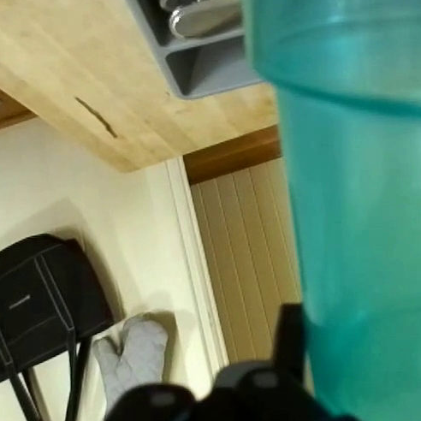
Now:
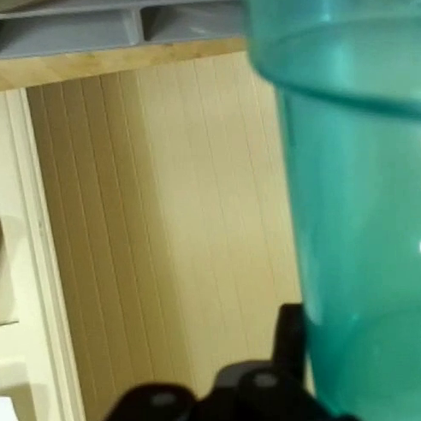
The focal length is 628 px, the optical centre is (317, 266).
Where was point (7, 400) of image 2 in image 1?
out of view
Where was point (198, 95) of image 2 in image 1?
hidden
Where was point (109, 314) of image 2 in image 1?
hidden
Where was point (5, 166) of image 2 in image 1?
[176, 263]
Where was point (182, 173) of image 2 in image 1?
hidden
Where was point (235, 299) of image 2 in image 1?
hidden
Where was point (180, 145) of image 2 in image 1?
hidden
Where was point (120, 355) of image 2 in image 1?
out of view
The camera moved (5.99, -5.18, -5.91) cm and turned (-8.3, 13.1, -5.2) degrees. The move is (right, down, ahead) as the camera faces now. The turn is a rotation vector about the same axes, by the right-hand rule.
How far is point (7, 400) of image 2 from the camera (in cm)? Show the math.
Match in image 1: out of view, so can't triangulate
Depth ≈ 186.8 cm
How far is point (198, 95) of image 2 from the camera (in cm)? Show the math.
Match in image 1: hidden, so can't triangulate
Depth ≈ 292.8 cm
